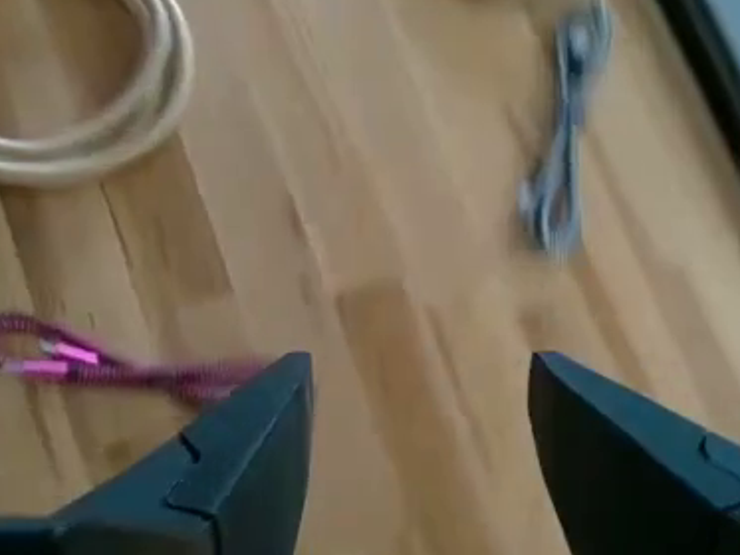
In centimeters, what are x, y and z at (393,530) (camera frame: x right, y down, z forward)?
(1.1, 12.1, 30.9)

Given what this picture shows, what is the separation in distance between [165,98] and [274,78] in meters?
0.060

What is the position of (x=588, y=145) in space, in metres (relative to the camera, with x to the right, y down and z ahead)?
(0.130, -0.079, 0.380)

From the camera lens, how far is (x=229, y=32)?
1.133ft

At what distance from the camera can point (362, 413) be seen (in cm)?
31.8

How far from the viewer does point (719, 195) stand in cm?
39.3

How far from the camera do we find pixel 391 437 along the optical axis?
0.319 m

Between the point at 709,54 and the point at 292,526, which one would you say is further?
the point at 709,54

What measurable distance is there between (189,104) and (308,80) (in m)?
0.065

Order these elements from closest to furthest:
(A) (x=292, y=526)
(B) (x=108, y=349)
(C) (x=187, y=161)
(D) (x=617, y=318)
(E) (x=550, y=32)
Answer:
(A) (x=292, y=526) < (B) (x=108, y=349) < (C) (x=187, y=161) < (D) (x=617, y=318) < (E) (x=550, y=32)

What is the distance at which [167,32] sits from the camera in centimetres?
32.3

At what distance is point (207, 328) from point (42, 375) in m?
0.075

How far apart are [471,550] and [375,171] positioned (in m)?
0.199

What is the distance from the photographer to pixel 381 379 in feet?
1.061

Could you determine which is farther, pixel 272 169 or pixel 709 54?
pixel 709 54

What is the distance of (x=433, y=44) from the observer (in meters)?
0.372

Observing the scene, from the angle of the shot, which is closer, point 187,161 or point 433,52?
point 187,161

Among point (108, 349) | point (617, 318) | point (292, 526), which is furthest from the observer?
point (617, 318)

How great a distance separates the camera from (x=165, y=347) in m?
0.304

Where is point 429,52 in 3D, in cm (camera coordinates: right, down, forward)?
(3.4, -13.1, 37.0)

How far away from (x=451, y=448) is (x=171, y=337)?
148mm

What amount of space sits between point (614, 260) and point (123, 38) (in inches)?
11.59

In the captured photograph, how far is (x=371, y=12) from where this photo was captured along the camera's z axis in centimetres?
36.7
